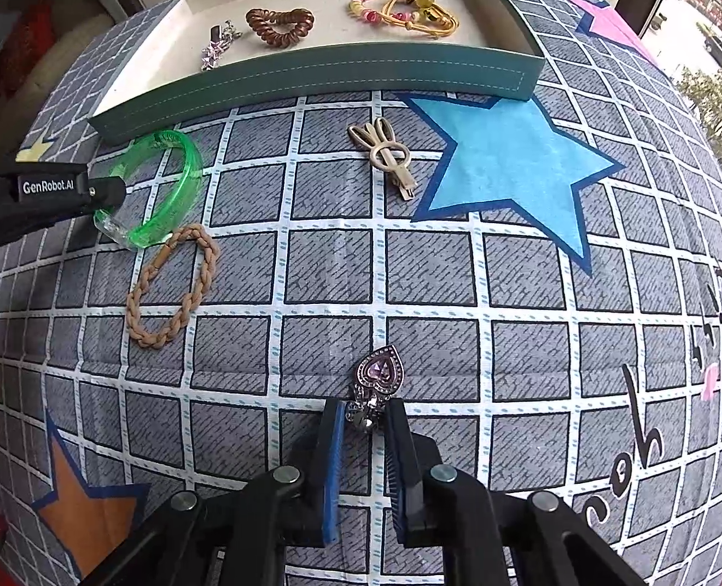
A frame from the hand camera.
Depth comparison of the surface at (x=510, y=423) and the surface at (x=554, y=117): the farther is the surface at (x=554, y=117).
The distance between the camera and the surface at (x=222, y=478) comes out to 12.3 cm.
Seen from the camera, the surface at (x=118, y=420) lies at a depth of 13.3 cm.
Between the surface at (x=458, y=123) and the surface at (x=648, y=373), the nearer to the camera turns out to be the surface at (x=648, y=373).
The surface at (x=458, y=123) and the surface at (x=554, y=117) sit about 6.6 cm from each other.
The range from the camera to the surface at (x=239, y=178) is 16.2 cm.
